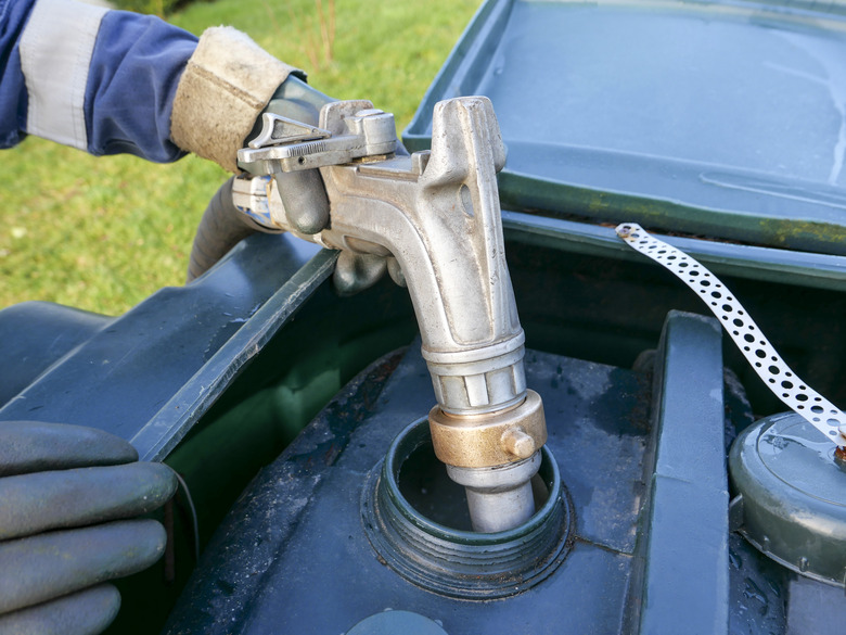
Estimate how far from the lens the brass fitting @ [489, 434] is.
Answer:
Estimated at 585 mm.
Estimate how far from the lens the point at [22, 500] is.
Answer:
Estimated at 508 mm.
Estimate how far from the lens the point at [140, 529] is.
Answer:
Estimated at 549 mm.
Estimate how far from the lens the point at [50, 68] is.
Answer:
Estimated at 820 mm.
